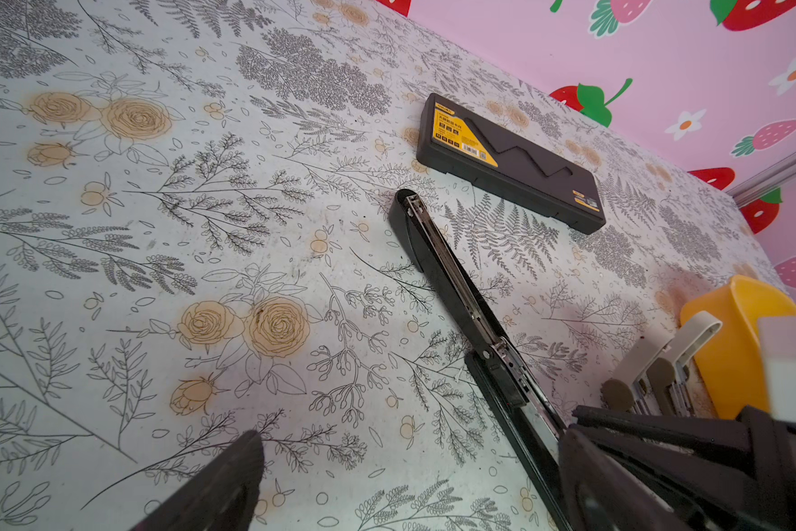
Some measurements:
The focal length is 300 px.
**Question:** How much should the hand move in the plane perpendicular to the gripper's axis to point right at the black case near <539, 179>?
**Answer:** 15.3 centimetres to the right, then 1.9 centimetres up.

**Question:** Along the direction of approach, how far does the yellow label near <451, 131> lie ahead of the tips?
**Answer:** 29.5 centimetres.

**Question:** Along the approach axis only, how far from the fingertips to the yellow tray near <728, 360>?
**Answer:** 18.5 centimetres.

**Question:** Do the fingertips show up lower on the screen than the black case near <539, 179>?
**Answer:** Yes.

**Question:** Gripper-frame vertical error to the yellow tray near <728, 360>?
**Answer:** 13.6 centimetres down.

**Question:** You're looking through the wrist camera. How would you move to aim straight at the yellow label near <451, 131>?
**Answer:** 4.5 centimetres to the right, then 6.9 centimetres up.

